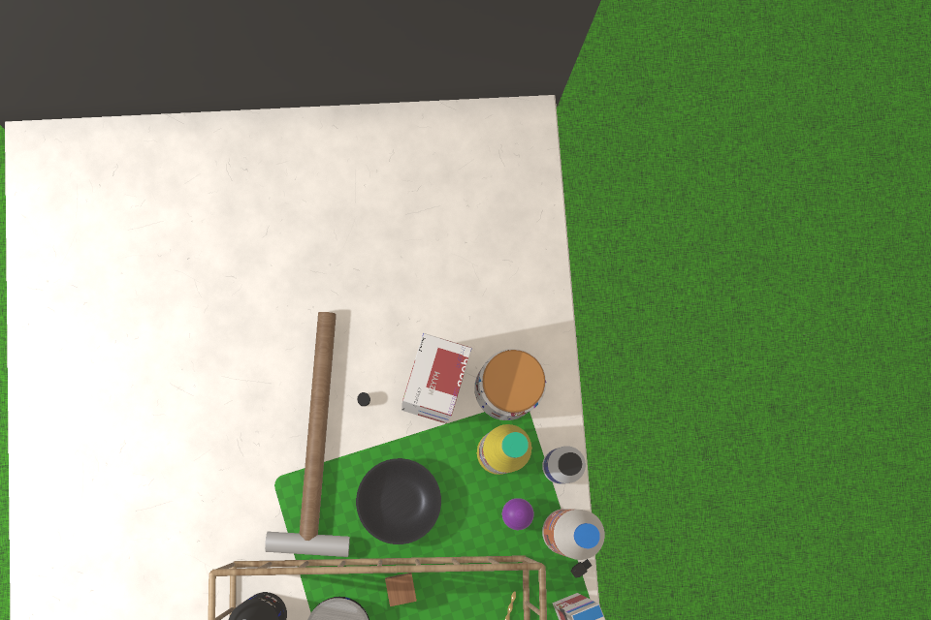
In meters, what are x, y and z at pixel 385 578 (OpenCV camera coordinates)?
(-0.106, 0.357, 1.559)

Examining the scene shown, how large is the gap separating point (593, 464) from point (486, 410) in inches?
28.33

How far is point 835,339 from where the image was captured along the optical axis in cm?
232.7

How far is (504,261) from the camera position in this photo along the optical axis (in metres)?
1.66

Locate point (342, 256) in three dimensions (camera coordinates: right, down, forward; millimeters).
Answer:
(-172, -76, 1650)

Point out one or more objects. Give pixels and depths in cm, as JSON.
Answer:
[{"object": "jar", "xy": [510, 385], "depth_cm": 151.8}, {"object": "bottle", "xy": [573, 533], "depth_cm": 143.9}]

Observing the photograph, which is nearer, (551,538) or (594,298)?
(551,538)

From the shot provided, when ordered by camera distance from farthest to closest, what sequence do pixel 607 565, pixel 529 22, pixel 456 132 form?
1. pixel 607 565
2. pixel 456 132
3. pixel 529 22

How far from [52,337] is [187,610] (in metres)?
0.41

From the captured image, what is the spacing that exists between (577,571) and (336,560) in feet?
1.07

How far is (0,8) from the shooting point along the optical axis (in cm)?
129.0

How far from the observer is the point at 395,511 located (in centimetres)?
159.3

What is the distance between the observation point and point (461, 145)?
1.69 metres

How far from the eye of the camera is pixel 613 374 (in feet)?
7.51

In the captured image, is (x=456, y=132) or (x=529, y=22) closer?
(x=529, y=22)

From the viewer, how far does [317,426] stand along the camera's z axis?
158.4 centimetres

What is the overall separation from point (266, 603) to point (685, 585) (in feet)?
3.41

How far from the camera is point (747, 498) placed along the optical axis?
226.6cm
